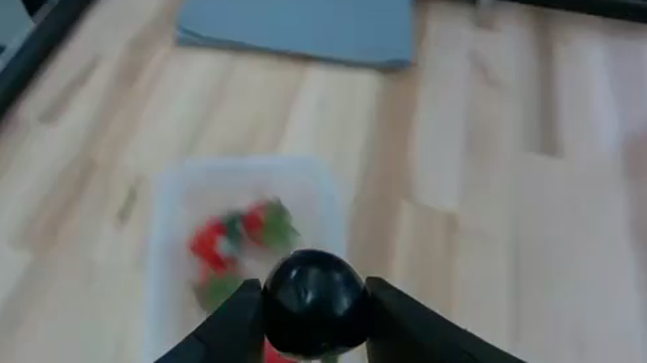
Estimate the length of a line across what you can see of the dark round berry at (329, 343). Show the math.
True size ~ 2.0 cm
Endpoints: (277, 350), (366, 339)
Size in pixels = sqrt((366 - 277)**2 + (350 - 339)**2) = 90 px
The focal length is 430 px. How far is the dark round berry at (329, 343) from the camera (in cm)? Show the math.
Depth = focal length * true size / size in pixels = 430 * 2.0 / 90 = 9.6 cm
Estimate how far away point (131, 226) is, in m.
0.34
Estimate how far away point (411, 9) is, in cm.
46.0
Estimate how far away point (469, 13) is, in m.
0.47
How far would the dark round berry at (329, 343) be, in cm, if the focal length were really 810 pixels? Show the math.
Depth = focal length * true size / size in pixels = 810 * 2.0 / 90 = 18.0 cm
